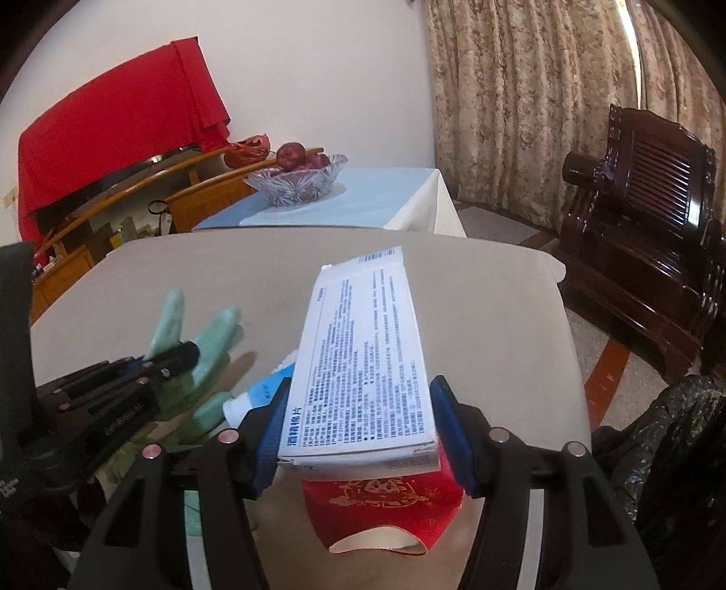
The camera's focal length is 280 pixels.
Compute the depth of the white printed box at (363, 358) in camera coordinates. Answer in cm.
Close to 11.1 cm.
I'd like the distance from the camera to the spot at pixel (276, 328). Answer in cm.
It's 27.2 cm away.
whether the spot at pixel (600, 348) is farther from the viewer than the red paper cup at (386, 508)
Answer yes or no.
yes
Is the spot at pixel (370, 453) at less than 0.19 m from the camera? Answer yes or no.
yes
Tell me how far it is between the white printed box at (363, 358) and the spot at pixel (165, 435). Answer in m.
My estimate is 0.163 m.
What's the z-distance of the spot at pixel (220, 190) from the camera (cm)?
About 110.0 cm.
